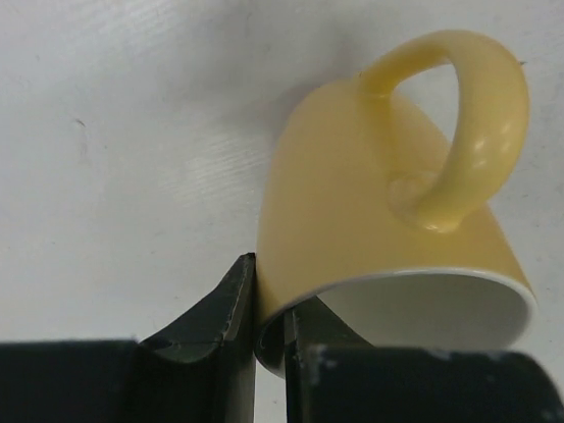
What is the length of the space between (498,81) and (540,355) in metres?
0.319

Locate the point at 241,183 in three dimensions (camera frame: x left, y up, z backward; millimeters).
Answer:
(21, 14, -210)

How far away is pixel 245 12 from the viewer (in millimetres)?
169

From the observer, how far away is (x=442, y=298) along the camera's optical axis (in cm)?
14.1

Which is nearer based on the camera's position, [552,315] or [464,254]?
[464,254]

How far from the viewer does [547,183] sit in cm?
22.5

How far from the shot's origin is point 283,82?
0.608 feet

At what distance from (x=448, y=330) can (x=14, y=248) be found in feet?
0.728

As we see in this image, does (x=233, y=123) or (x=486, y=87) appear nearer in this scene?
(x=486, y=87)

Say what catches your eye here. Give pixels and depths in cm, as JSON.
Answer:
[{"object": "mug", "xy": [369, 198], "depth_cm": 9.9}]

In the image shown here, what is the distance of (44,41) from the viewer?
16.9 centimetres

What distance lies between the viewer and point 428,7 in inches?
6.83

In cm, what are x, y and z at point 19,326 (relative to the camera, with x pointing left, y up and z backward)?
(16.5, -7.3, -25.0)

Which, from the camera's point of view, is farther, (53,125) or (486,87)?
(53,125)

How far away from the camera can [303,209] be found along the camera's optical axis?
107 millimetres

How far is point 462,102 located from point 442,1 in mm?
124

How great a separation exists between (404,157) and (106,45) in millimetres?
136

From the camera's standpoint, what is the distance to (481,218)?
0.104 metres
